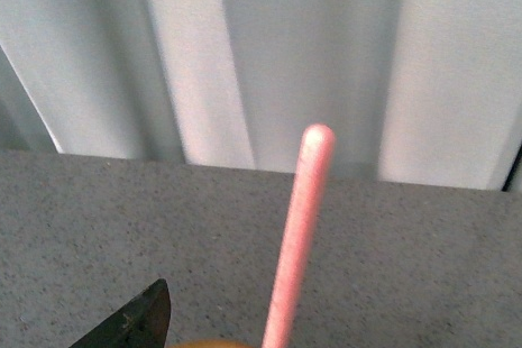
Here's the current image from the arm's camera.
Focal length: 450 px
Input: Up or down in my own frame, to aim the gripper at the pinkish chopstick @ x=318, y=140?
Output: Up.
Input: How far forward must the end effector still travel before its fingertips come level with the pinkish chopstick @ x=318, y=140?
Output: Approx. 1.2 in.
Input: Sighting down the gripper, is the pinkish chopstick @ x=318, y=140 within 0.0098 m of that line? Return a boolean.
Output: False
